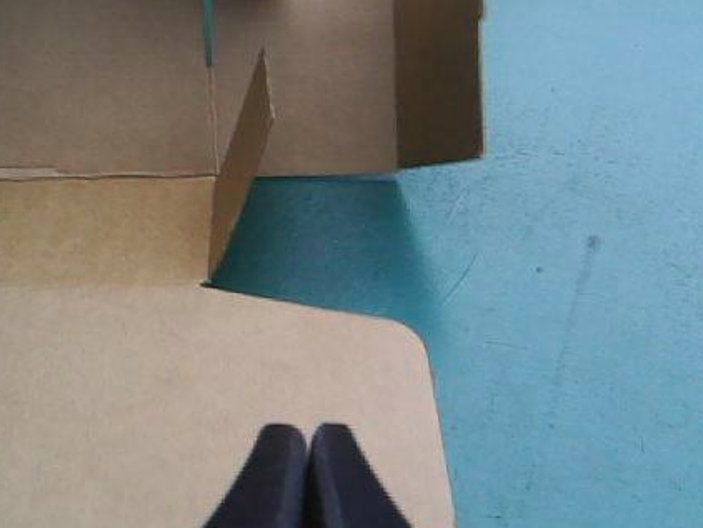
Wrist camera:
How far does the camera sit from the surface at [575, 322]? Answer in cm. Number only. 38.9
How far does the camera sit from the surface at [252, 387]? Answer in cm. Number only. 34.4
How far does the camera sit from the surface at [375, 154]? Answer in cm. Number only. 45.0
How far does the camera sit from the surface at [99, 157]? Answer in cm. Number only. 43.5
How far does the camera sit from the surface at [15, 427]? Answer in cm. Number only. 32.3
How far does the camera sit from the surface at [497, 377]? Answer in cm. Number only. 36.2
